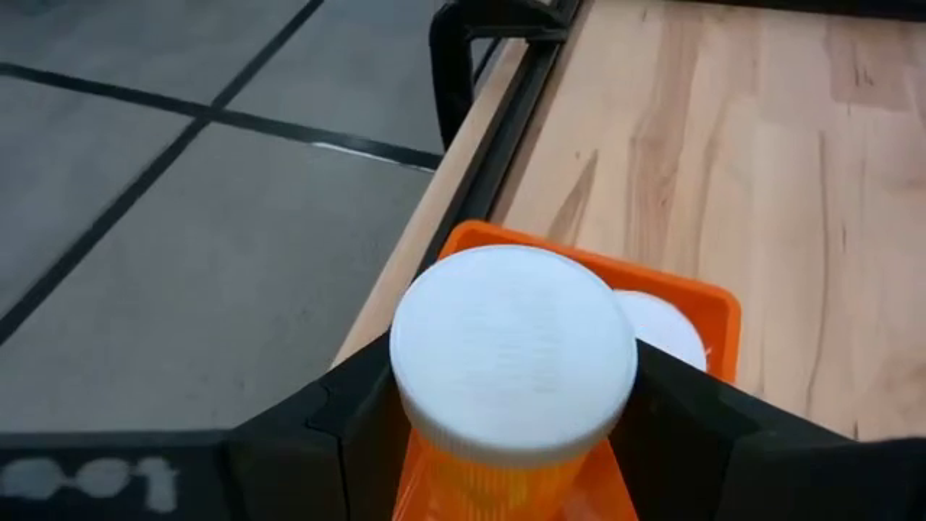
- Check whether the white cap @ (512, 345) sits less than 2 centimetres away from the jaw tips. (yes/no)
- No
